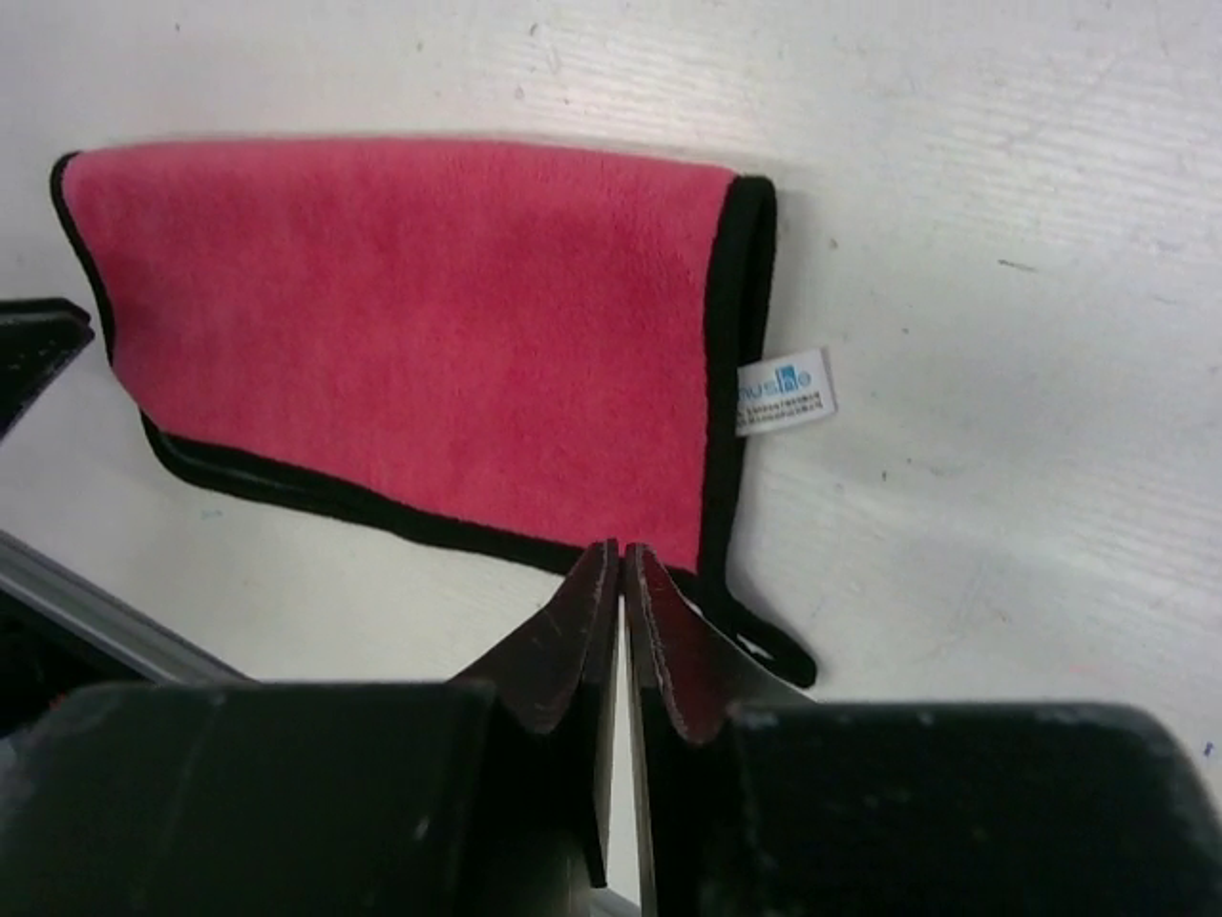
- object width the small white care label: 2.7 centimeters
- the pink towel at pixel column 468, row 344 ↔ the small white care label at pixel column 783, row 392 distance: 11.1 centimeters
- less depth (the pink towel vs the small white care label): the small white care label
